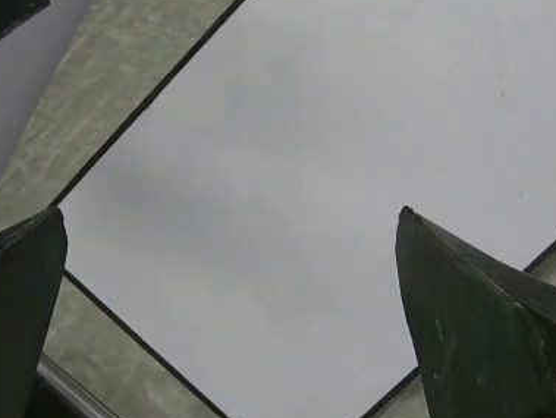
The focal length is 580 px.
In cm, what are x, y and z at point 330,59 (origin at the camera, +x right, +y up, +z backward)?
(3.8, 10.8, -40.9)

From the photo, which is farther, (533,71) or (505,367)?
(533,71)

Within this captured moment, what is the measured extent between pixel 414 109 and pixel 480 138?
2.02 inches

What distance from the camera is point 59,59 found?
0.844 meters

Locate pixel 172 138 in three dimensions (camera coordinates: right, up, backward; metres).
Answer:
(-0.080, 0.053, -0.428)

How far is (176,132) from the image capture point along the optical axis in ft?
1.399

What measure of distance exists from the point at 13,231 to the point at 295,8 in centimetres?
32.5

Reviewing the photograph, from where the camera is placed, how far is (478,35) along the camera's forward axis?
40.6 cm

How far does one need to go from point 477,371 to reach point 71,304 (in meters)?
0.653

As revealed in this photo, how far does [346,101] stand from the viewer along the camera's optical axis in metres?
0.414

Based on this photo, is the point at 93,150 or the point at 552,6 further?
the point at 93,150

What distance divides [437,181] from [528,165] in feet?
0.217

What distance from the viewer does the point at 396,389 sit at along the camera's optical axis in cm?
47.4

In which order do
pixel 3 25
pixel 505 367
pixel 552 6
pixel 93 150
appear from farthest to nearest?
pixel 93 150 > pixel 552 6 > pixel 3 25 > pixel 505 367

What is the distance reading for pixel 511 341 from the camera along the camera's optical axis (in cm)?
8.6

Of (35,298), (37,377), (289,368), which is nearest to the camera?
(35,298)

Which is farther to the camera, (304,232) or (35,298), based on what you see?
(304,232)

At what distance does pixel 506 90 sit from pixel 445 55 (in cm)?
5.1

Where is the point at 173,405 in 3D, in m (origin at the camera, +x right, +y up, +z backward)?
(-0.104, -0.193, -0.586)

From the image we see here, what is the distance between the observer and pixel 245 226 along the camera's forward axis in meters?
0.439

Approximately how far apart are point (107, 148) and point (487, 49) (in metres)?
0.289

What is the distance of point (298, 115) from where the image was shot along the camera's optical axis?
41.7cm

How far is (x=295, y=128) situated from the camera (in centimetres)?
41.9
